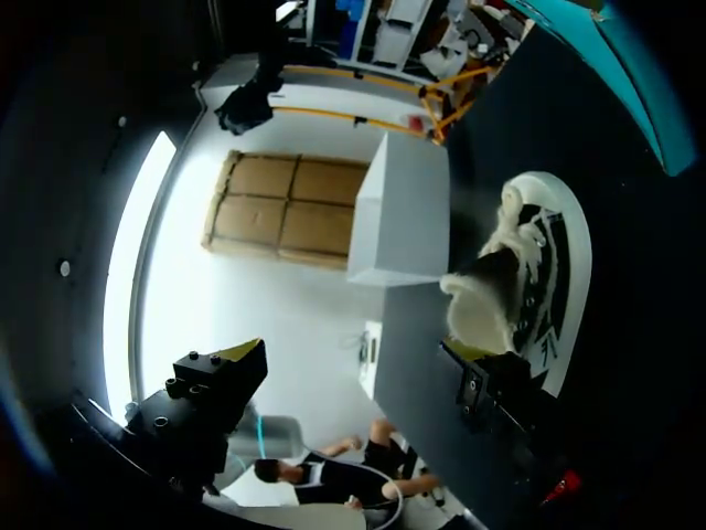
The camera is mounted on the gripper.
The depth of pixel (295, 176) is 62.6 inches.
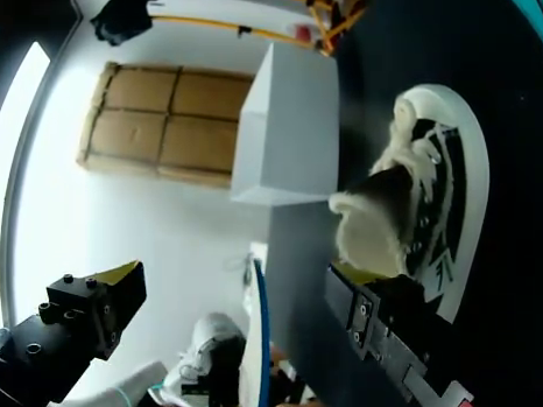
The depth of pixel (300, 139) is 16.1 inches.
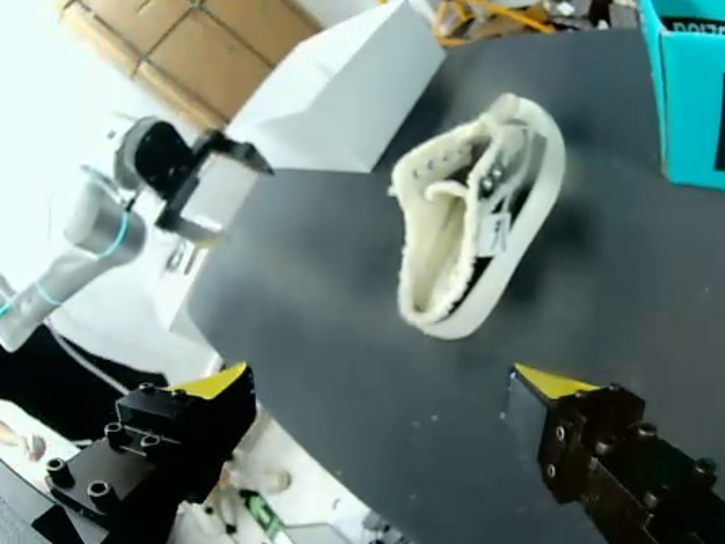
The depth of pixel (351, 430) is 12.7 inches.
